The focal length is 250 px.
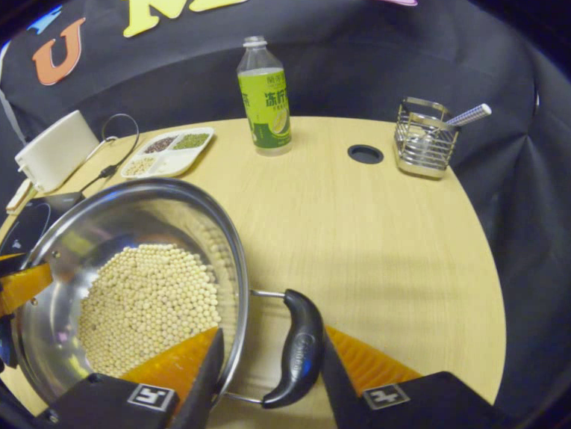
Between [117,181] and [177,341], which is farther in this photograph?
[117,181]

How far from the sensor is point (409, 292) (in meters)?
0.187

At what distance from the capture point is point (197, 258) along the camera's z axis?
22.1 cm

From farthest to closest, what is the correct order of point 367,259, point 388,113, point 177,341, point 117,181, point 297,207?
point 388,113 → point 117,181 → point 297,207 → point 367,259 → point 177,341

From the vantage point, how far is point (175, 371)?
0.250ft

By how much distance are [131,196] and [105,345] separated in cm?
18.1

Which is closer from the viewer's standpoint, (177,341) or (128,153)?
(177,341)

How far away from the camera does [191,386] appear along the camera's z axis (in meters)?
0.067

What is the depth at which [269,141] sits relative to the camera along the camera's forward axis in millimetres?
347

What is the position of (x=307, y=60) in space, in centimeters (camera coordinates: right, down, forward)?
(5.5, -38.2, 41.7)

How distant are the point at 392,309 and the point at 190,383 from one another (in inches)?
6.80

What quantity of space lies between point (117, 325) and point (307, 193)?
276mm

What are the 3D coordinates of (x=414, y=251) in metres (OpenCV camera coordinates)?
(0.134, 0.039, 0.219)

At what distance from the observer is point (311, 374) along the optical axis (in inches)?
3.95

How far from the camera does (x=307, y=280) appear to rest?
209mm

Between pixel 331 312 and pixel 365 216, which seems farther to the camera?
pixel 365 216

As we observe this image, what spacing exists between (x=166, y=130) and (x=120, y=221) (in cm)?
39.5

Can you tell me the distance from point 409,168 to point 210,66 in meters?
0.500

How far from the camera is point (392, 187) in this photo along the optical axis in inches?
11.45

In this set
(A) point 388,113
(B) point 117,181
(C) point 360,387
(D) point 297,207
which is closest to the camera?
(C) point 360,387

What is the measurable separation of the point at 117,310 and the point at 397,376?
0.252 metres

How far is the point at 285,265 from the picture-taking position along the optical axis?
0.222 meters

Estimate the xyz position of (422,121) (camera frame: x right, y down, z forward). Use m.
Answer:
(0.170, -0.135, 0.242)
